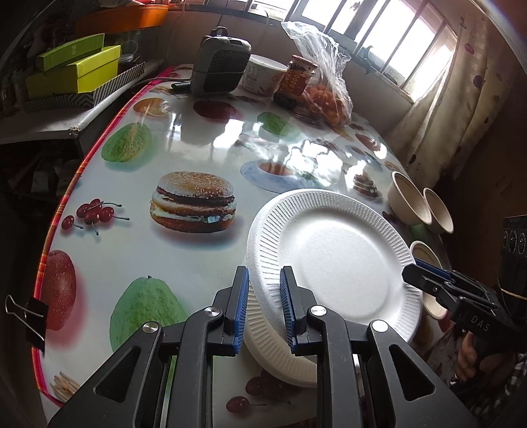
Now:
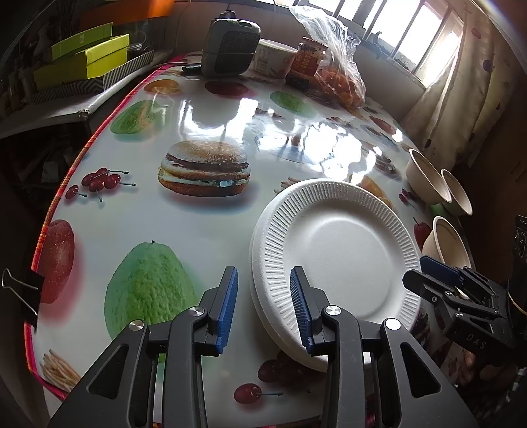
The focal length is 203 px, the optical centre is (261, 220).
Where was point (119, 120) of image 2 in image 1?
[110, 144]
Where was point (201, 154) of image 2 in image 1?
[190, 187]
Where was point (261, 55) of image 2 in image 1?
[250, 72]
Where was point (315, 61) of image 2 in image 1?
[304, 81]
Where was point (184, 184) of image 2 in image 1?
[174, 220]
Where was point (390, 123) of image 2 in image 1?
[375, 140]
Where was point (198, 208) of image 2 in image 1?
[188, 244]
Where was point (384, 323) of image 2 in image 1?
on the gripper
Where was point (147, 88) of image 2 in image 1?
[136, 107]
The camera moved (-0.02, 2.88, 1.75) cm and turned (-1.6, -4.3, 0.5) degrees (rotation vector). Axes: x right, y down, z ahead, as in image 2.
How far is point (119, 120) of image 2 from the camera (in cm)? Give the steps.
Match in image 1: (110, 144)
Lens distortion: too large to triangulate
Depth by eye ≈ 20.2 cm
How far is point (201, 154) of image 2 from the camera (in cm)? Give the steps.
Match in image 1: (190, 187)
Lens distortion: too large to triangulate
Depth by eye ≈ 20.5 cm
